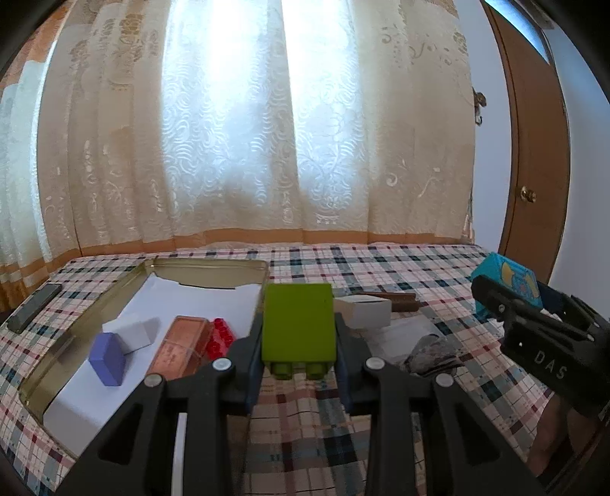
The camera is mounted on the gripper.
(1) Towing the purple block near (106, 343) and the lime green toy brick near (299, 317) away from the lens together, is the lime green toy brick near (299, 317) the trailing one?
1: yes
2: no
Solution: 1
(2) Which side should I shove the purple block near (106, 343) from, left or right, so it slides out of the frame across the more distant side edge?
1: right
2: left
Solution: 2
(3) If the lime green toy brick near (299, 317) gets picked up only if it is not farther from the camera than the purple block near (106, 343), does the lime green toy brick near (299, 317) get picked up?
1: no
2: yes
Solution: 2
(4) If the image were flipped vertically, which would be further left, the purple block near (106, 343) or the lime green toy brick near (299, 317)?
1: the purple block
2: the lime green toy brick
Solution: 1
